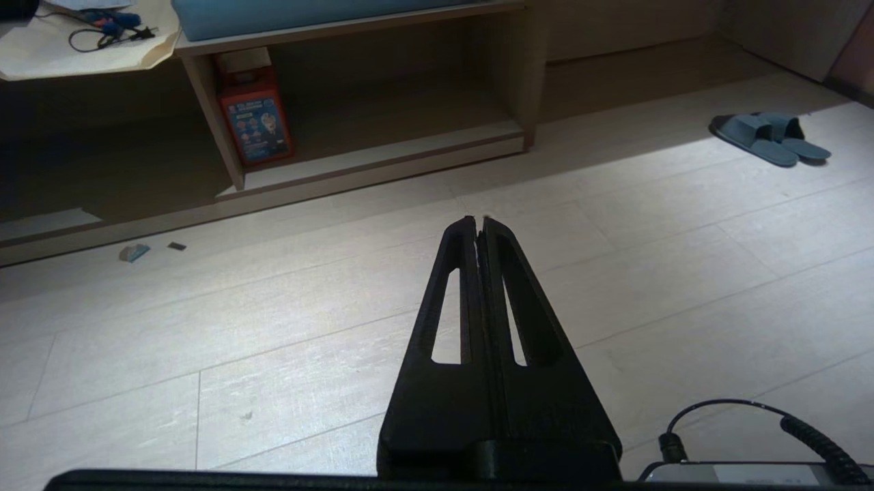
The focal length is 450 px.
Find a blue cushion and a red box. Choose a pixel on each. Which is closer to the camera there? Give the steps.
Blue cushion: at (241, 21), depth ≈ 88.0 cm
Red box: at (250, 101), depth ≈ 106.8 cm
Compare the depths: 88.0 < 106.8
Closer: blue cushion
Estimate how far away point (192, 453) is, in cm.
72.1
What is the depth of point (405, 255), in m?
1.034
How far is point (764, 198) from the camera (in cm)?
115.8
